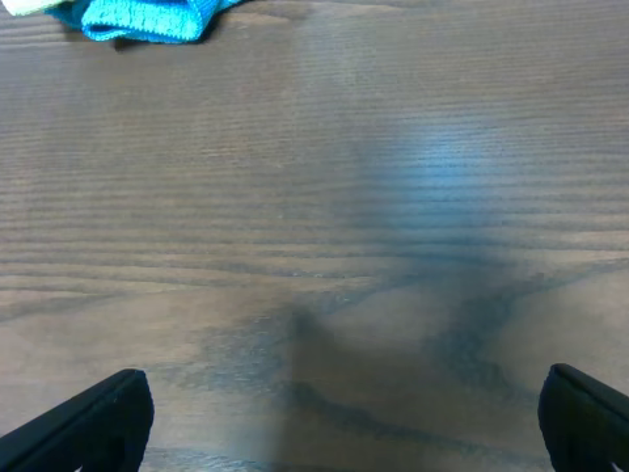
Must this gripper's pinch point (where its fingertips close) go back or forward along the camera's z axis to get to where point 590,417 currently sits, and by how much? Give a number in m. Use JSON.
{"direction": "back", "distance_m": 0.030}

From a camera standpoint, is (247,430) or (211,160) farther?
(211,160)

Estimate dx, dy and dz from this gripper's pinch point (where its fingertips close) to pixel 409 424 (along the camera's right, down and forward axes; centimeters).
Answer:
(3.3, 4.0, 7.0)

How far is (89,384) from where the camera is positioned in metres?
0.19

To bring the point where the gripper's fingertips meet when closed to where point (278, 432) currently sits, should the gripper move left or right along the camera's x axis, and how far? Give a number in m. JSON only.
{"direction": "left", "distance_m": 0.019}

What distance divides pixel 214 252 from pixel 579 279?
0.17 m

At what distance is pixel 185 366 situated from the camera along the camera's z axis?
18.9 cm

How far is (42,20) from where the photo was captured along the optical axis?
1.029ft

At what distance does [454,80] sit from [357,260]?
0.12 meters

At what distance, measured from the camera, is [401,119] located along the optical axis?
23.0cm

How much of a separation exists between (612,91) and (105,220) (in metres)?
0.28

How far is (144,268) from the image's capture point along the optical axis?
21.4 centimetres

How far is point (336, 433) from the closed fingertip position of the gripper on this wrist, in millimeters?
86

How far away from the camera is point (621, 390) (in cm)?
15.8

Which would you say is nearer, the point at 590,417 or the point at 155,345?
the point at 590,417

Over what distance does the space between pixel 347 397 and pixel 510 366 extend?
6.8 centimetres

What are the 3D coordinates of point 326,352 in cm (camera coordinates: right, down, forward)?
(0.6, 5.0, 18.3)

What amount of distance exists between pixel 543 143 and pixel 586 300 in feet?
0.27

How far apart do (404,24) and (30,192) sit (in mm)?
241

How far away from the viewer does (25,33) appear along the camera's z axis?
0.31m

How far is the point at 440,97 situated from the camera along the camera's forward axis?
233mm

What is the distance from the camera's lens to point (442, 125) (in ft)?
0.74

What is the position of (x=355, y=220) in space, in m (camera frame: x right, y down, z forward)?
(0.020, -0.007, 0.208)

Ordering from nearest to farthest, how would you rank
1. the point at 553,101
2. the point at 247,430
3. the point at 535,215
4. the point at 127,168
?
the point at 247,430 < the point at 535,215 < the point at 553,101 < the point at 127,168

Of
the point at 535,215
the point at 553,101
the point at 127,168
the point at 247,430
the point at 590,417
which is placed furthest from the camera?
the point at 127,168

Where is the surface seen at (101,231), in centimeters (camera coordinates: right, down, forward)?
(-11.1, -0.2, 22.7)

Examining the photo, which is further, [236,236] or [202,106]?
[202,106]
